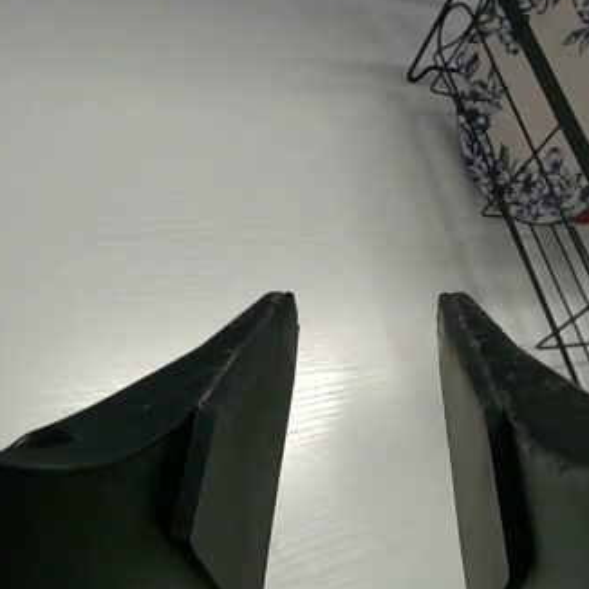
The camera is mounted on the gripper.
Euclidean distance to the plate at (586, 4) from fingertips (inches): 16.3
